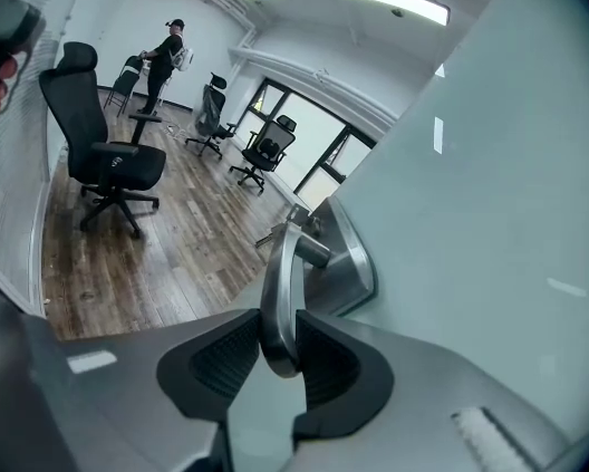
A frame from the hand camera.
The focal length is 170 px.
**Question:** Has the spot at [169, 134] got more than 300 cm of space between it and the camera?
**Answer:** No.

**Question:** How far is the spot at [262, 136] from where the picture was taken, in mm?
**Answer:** About 2167 mm.

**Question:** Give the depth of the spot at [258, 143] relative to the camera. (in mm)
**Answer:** About 2201 mm.

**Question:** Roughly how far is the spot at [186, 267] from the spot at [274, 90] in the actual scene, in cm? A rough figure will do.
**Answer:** About 359 cm.

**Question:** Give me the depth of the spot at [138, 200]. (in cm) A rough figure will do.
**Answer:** About 95 cm.

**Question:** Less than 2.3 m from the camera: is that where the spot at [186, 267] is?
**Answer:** Yes.

